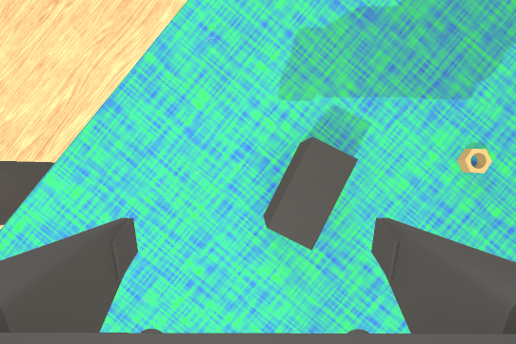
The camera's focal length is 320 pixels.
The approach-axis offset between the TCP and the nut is 14.9 cm.
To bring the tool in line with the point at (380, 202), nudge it right.
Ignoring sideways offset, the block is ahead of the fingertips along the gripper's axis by 9.3 cm.
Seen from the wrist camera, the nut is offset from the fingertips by 18.7 cm to the right.
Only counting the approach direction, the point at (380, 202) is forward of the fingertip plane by 14.1 cm.
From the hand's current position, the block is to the right.
